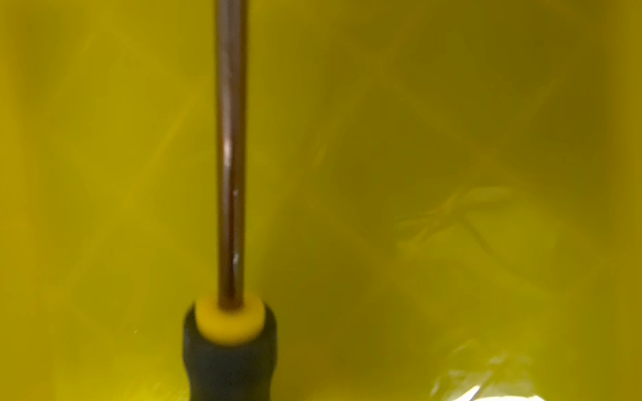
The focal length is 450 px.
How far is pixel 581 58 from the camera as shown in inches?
4.36

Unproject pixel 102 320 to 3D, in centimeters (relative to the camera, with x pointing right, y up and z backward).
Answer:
(-6.5, -3.3, -12.6)

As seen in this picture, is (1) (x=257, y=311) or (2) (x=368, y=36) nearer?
(1) (x=257, y=311)

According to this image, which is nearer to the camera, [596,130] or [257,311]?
[257,311]

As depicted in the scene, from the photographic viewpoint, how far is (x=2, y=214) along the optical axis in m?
0.111

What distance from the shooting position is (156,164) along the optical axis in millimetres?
120

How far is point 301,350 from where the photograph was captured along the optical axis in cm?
12.4

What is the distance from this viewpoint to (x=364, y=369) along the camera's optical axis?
0.404 ft

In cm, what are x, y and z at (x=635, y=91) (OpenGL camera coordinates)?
(6.9, 2.2, -11.0)

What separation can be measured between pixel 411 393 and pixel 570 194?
0.199 feet

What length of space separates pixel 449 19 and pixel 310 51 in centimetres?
3.3

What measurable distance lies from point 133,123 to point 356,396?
0.093 meters

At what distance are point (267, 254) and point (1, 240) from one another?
7.1 centimetres

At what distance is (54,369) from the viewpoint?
12.8 cm

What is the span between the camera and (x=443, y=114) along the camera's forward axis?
0.115 metres

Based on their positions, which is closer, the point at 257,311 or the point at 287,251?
the point at 257,311

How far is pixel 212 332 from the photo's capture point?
80mm
